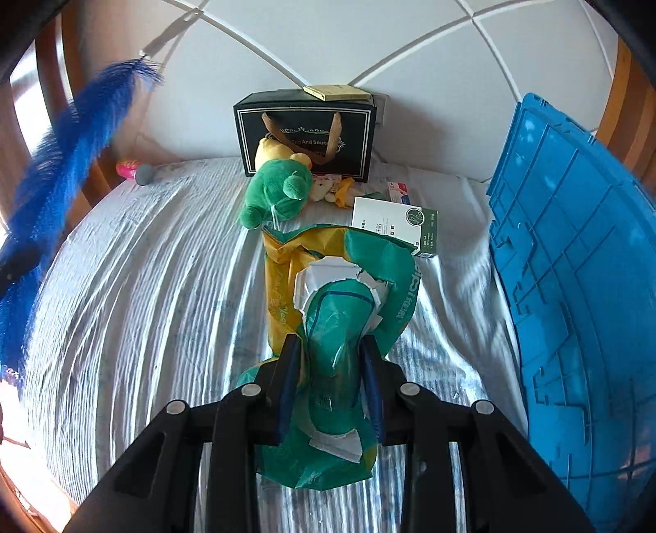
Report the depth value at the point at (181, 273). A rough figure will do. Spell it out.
Thirty-eight centimetres.
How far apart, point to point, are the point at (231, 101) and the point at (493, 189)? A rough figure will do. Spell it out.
Sixty-one centimetres.
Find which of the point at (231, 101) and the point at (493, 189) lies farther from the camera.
The point at (231, 101).
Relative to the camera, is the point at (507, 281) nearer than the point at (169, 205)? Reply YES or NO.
YES.
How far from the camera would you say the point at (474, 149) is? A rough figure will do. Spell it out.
Fifty-one centimetres.
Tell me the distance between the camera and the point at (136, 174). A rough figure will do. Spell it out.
Fifty centimetres.
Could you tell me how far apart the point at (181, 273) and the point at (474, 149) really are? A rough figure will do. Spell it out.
Seventy-two centimetres.
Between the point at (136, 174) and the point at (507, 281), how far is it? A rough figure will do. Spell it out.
Eighty-eight centimetres.
